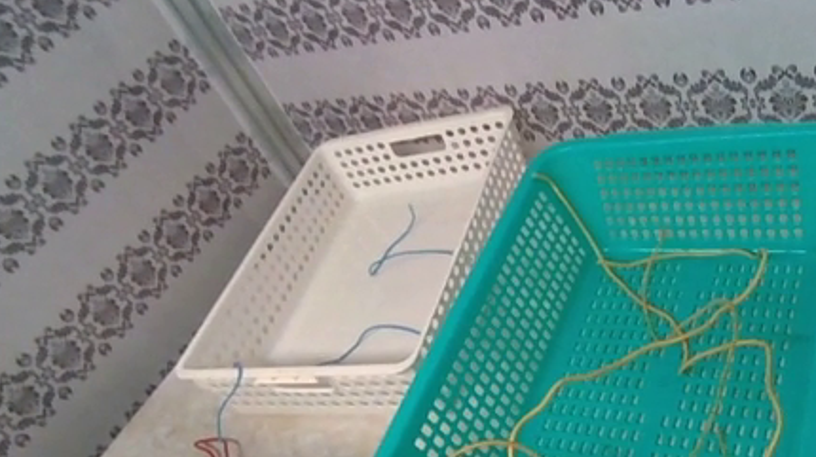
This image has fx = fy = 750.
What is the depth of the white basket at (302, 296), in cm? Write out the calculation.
True size ≈ 34.6 cm
Edge pixels: (273, 410), (438, 120)
Size in the image = √((438 − 273)² + (410 − 120)²) = 334 px
Distance from the camera = focal length × true size / size in the image = 750 × 34.6 / 334 = 77.7 cm
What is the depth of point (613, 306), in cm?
63.3
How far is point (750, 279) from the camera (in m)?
0.596
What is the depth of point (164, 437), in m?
0.739
